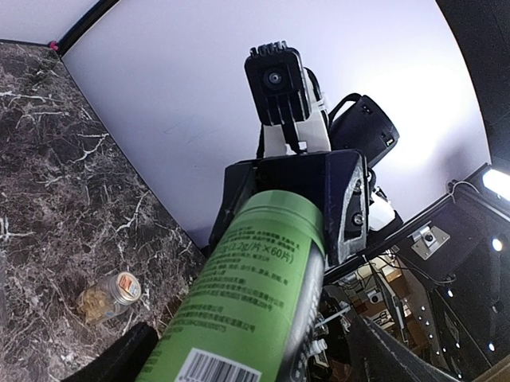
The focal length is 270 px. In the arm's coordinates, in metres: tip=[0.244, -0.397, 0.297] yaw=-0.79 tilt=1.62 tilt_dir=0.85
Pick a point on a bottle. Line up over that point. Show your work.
Bottle: pixel (241, 328)
Going straight down, the gripper lands at: (254, 337)
Offset right in the image ~ -0.023 m
Offset up in the image ~ -0.018 m (measured in the arm's xy plane; from this camera angle, the point appears above the landing spot)
Image right, in the arm's axes = (cos(yaw), sin(yaw)) = (cos(-0.79), sin(-0.79)) = (0.704, -0.710)
Image up, in the arm's axes = (-sin(yaw), cos(yaw)) = (0.710, 0.704)
Move = offset right * image right + offset up * image up = -0.023 * (0.704, -0.710) + (-0.018) * (0.710, 0.704) = (-0.029, 0.004) m
Goal = tip + move = (0.244, -0.397) + (-0.029, 0.004) = (0.215, -0.393) m
Distance to move = sqrt((-0.029)**2 + 0.004**2) = 0.029 m
Lined up already (within 0.02 m)? 0.029 >= 0.02, so no
